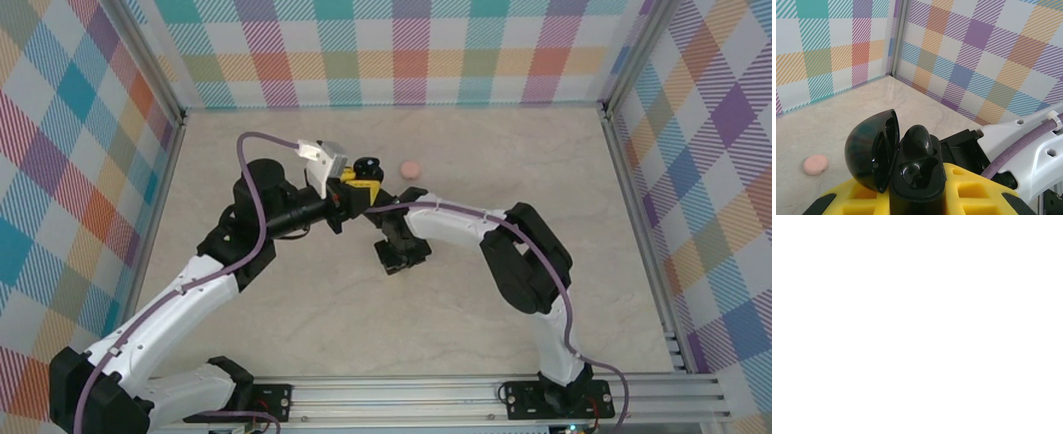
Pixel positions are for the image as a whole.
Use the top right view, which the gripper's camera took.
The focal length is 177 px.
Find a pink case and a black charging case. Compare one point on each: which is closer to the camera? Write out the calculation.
Pink case: at (815, 164), depth ≈ 39.7 cm
Black charging case: at (919, 177), depth ≈ 7.3 cm
Comparison: 7.3 < 39.7
Closer: black charging case
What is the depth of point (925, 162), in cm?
7.7
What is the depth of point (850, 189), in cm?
6.7
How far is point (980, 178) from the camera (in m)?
0.071
